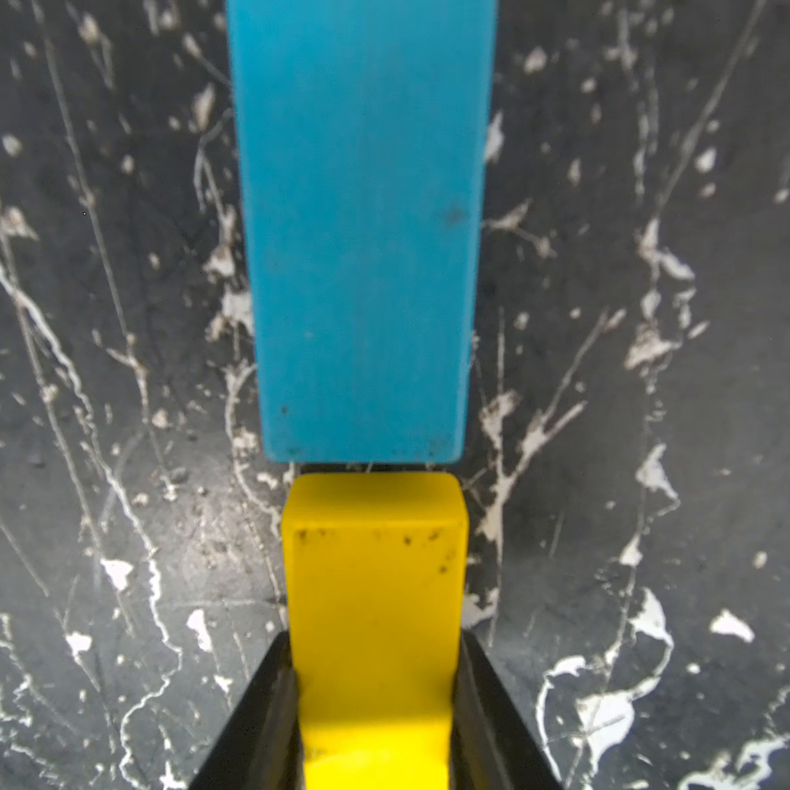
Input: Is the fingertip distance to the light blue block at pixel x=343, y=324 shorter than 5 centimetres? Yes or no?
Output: No.
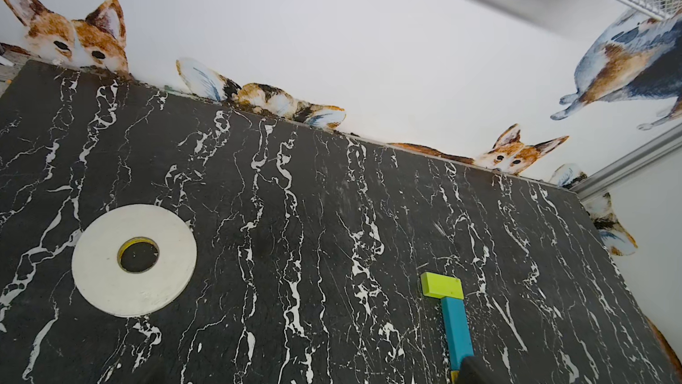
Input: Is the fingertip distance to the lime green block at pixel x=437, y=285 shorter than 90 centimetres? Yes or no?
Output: Yes.
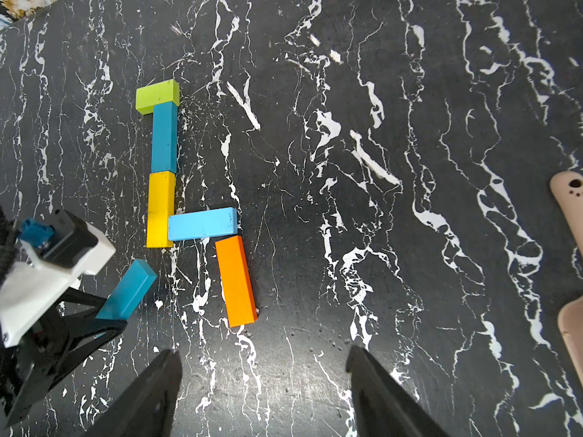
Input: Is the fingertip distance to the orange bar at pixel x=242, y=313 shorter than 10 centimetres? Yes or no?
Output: No.
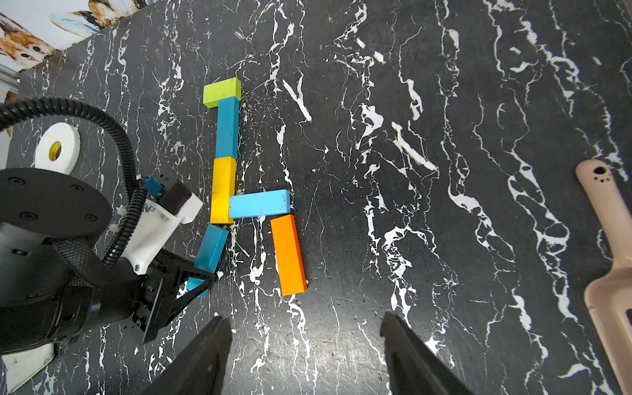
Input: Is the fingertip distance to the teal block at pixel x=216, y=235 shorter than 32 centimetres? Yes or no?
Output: Yes.
